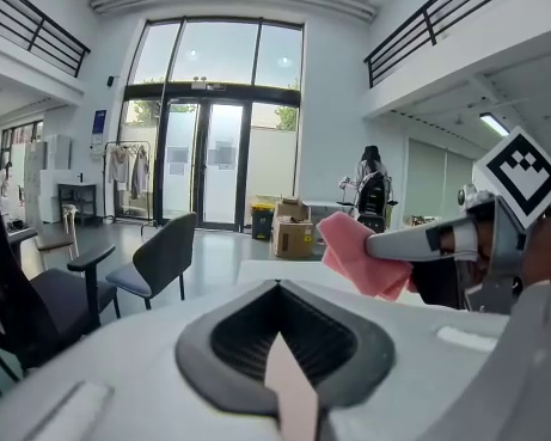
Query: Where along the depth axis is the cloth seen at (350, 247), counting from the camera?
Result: Around 0.6 feet.
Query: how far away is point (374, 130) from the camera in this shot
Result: Around 9.2 feet.
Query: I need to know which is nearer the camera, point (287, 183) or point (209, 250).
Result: Point (209, 250).
